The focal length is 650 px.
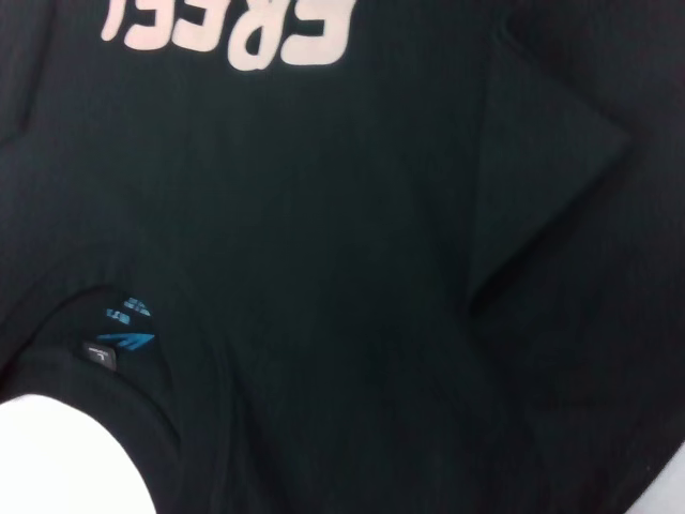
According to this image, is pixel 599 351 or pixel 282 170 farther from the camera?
pixel 282 170

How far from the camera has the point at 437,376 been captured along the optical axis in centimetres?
22.2

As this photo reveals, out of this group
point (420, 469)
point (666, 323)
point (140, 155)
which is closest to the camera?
point (666, 323)

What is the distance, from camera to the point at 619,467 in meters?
0.187

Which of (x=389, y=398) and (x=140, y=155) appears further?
(x=140, y=155)

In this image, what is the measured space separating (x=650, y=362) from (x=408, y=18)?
15.7 cm

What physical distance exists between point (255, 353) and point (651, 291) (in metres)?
0.151

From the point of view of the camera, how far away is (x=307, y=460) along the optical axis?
24.4 cm

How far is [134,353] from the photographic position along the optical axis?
0.999 ft

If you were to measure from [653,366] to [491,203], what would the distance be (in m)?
0.071

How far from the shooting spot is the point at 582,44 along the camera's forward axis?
21.7cm

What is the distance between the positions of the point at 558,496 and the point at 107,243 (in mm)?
244

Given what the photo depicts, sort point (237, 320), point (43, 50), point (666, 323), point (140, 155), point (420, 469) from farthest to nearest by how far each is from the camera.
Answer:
point (43, 50)
point (140, 155)
point (237, 320)
point (420, 469)
point (666, 323)

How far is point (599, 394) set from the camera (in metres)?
0.194

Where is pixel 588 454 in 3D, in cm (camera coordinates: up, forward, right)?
(-5.8, 19.3, 7.0)

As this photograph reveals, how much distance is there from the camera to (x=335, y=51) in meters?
0.276

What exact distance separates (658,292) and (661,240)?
1.6 centimetres

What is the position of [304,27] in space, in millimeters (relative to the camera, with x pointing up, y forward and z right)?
(103, 289, -20)

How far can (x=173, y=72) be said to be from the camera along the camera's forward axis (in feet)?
1.089

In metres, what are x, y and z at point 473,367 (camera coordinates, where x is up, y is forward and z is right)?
(-0.036, 0.216, 0.041)

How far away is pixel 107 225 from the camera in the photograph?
0.336 meters

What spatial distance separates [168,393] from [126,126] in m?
0.146

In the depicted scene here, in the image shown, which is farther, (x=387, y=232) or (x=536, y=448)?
(x=387, y=232)
